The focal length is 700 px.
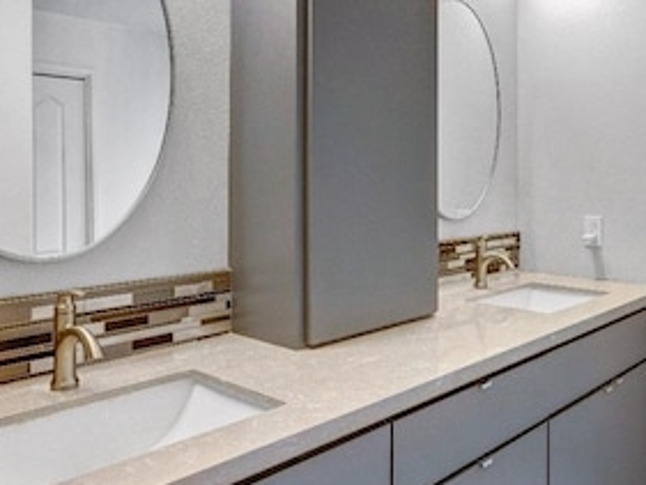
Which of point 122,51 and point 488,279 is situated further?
point 488,279

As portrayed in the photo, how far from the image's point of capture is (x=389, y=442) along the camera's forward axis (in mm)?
1341

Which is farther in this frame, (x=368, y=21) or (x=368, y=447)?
(x=368, y=21)

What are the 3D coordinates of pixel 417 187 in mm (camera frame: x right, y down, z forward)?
(266, -155, 1903)

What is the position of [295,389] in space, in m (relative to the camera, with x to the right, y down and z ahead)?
(-0.04, 0.28, 1.39)

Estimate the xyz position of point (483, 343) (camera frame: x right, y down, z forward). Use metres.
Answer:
(0.40, 0.24, 1.68)

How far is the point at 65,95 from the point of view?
1.53 m

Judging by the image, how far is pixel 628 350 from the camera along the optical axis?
2.20 metres

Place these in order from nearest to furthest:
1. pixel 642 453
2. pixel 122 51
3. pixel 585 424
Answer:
pixel 122 51
pixel 585 424
pixel 642 453

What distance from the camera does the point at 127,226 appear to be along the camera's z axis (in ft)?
5.44

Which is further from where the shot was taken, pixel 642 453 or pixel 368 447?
pixel 642 453

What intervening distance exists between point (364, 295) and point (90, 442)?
0.70m

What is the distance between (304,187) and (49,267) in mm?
559

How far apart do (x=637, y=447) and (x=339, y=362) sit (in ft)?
4.28

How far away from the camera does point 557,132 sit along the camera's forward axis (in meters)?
2.64

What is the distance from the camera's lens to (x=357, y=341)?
5.79ft

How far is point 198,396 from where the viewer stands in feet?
5.02

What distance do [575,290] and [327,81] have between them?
1302mm

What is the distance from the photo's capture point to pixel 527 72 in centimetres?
273

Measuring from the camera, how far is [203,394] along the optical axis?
1.52 meters

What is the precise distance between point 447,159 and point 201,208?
104cm

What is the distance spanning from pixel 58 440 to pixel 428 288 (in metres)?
1.01

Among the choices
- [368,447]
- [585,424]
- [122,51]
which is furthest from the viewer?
[585,424]
